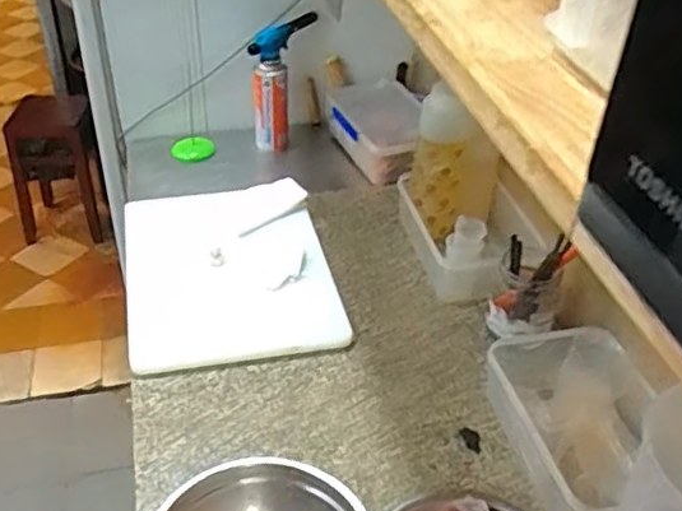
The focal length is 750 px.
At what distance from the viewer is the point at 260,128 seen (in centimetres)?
153.6

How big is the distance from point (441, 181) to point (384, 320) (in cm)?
24.6

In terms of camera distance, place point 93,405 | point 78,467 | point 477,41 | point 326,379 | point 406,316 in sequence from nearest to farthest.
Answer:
1. point 477,41
2. point 326,379
3. point 406,316
4. point 78,467
5. point 93,405

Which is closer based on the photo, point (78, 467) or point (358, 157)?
point (358, 157)

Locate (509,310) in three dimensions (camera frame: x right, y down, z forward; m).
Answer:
(0.229, 0.075, 1.040)

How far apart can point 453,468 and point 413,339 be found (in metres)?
0.221

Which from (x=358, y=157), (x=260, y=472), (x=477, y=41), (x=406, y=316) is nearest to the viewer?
(x=477, y=41)

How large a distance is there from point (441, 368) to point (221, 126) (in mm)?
814

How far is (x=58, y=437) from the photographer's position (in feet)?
6.993

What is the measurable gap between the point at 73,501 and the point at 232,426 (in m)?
1.200

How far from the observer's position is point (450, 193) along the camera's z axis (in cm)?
120.7

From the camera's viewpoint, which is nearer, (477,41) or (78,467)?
(477,41)

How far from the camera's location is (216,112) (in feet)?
5.167

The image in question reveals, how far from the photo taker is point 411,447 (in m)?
0.909

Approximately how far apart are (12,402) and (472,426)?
1.789 meters

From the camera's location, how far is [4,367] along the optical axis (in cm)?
235.3

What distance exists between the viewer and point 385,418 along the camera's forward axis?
94.4cm

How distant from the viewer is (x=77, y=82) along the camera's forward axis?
2.733 m

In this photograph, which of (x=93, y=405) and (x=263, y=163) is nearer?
(x=263, y=163)

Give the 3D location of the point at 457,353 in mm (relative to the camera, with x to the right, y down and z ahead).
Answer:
(160, 136, 1047)

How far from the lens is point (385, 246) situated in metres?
1.257

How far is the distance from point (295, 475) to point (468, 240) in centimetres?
49.4

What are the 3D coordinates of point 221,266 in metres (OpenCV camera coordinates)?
(-0.184, 0.018, 1.144)
